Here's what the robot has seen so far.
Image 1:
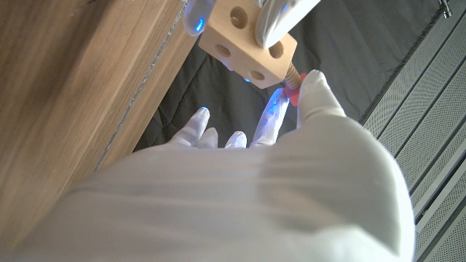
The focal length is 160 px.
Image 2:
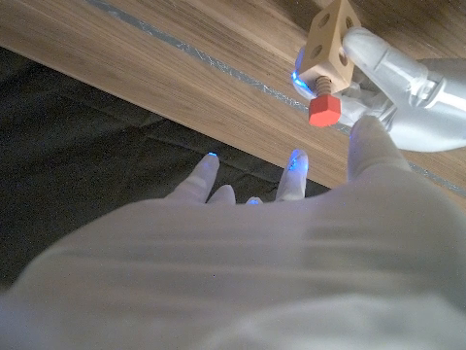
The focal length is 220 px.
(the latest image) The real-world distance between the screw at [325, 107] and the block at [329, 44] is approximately 41 millimeters.
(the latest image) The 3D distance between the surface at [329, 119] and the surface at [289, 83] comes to 238 millimeters.
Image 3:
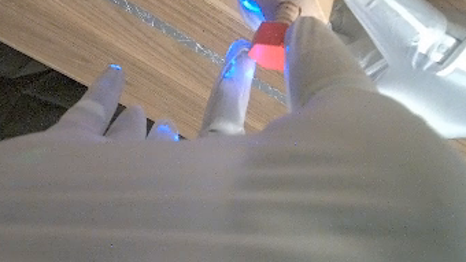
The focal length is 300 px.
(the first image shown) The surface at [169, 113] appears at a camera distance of 598 millimeters.
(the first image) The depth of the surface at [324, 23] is 664 millimeters.
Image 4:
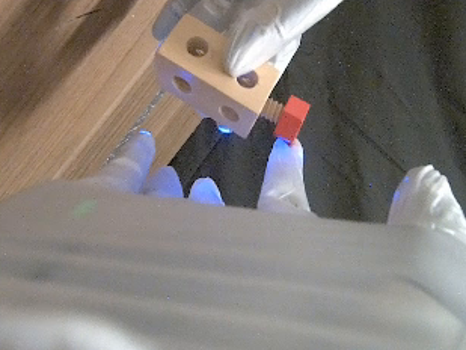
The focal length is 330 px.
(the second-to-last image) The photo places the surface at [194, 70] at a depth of 443 millimeters.
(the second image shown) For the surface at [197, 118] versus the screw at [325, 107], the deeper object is the surface at [197, 118].
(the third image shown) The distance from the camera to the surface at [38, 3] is 383 millimeters.
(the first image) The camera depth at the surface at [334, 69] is 721 millimeters.
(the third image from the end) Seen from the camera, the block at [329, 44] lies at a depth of 149 millimeters.
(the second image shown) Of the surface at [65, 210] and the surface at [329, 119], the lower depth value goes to the surface at [329, 119].
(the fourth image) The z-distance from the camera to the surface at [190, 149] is 694 millimeters.
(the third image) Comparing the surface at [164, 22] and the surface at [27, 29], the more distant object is the surface at [27, 29].
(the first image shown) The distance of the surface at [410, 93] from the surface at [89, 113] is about 1509 millimeters.
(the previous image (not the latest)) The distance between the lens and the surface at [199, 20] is 359 millimeters.
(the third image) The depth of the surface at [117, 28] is 397 millimeters.
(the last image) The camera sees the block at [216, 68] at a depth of 183 millimeters.
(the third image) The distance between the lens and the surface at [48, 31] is 430 millimeters.
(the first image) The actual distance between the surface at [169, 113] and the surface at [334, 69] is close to 724 millimeters.
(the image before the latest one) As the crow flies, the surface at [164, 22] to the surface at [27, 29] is 253 millimeters.
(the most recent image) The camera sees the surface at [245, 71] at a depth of 182 millimeters.
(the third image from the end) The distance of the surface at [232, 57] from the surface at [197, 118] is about 222 millimeters.
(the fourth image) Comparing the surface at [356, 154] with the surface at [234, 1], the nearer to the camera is the surface at [234, 1].
